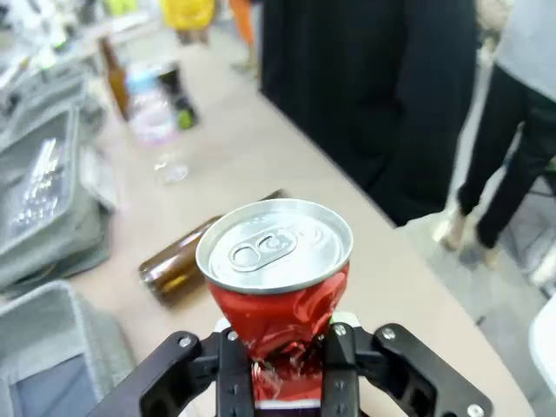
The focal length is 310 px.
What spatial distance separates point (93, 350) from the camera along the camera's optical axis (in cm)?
21.1

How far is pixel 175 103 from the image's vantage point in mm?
509

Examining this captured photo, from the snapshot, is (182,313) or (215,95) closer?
(182,313)

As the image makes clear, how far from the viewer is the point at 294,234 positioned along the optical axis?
0.111 m

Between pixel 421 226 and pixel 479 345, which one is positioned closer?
pixel 479 345

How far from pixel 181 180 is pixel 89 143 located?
181mm

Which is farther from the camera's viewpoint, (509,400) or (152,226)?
(152,226)

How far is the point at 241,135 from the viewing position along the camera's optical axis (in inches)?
20.57

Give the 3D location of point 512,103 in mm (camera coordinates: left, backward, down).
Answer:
(-733, -747, -347)

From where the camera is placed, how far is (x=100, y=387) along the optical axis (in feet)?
0.612

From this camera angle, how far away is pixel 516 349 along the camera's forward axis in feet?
3.420

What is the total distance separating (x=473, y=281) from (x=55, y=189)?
161.7 cm

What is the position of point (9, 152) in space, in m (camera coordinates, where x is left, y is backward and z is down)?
(0.502, -0.426, -0.117)

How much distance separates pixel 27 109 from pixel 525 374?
2074mm

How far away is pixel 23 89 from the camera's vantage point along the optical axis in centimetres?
138.8

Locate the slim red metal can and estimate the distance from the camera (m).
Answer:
(278, 300), 0.091 m

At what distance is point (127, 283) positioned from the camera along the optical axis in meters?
0.346

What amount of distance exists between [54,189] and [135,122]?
218 mm
